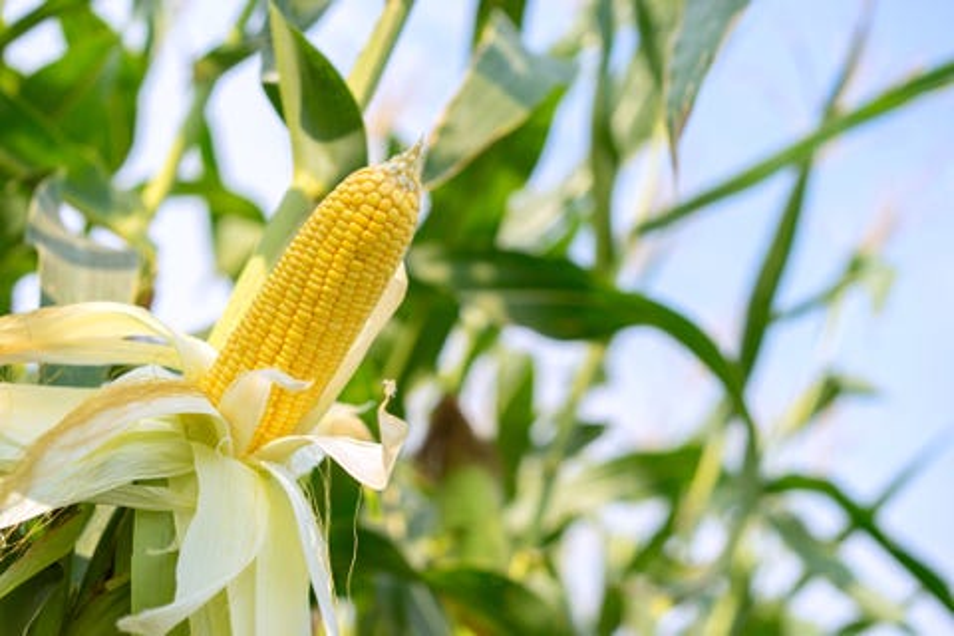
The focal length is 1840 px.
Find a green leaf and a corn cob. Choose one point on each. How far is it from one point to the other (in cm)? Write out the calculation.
Green leaf: at (559, 299), depth ≈ 127.6 cm
Corn cob: at (324, 291), depth ≈ 87.6 cm
Offset across the image ≈ 12.9 cm
Depth offset = 127.6 - 87.6 = 40.0 cm
Straight-line distance = √(offset across the image² + depth offset²) = √(12.9² + 40.0²) = 42.0 cm
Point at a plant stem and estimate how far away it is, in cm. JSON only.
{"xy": [565, 436], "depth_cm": 146.9}
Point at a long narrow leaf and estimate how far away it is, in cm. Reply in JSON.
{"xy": [491, 100], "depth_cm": 110.6}
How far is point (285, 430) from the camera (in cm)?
88.8
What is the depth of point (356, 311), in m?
0.883
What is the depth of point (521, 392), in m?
1.776
